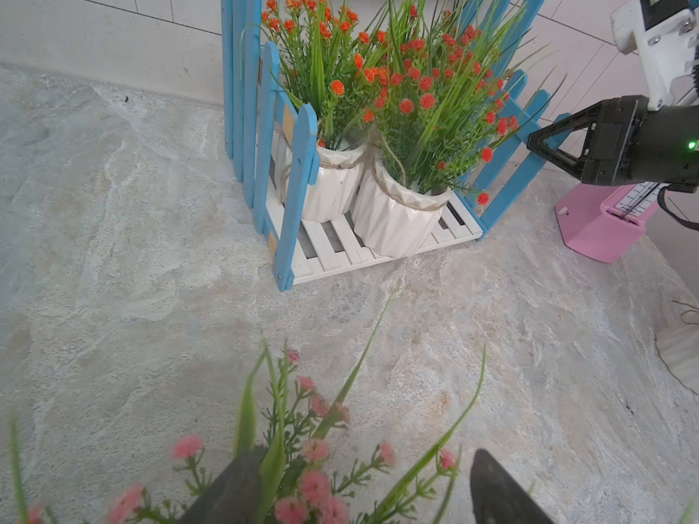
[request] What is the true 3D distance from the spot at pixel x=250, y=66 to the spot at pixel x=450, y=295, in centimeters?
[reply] 28.0 centimeters
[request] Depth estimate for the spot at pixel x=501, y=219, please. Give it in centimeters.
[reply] 47.6 centimeters
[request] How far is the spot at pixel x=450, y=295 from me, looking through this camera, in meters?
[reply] 0.362 meters
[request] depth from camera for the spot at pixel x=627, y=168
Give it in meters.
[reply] 0.281 meters
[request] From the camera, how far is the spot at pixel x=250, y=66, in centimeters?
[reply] 24.1 centimeters
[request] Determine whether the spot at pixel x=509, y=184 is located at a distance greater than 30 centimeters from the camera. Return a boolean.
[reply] True
